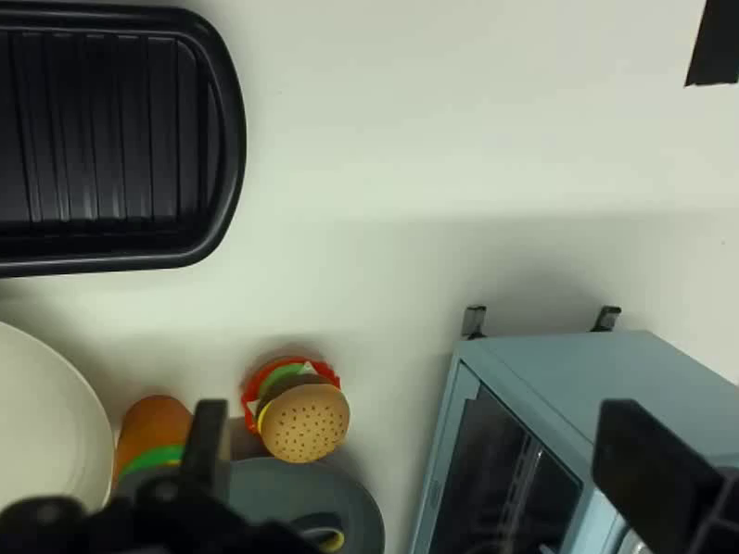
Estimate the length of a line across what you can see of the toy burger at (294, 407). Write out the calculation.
Physical size ≈ 7.8 cm
Edges: (278, 360), (313, 459)
Apparent size = √((313 - 278)² + (459 - 360)²) = 105 px
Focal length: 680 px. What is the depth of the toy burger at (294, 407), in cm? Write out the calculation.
Depth = focal length × physical size / apparent size = 680 × 7.8 / 105 = 50.5 cm
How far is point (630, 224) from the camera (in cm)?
55.3
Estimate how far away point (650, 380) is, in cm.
49.9
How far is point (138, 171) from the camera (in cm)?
43.0
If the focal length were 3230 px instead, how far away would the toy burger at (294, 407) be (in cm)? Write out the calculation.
Depth = focal length × physical size / apparent size = 3230 × 7.8 / 105 = 239.9 cm
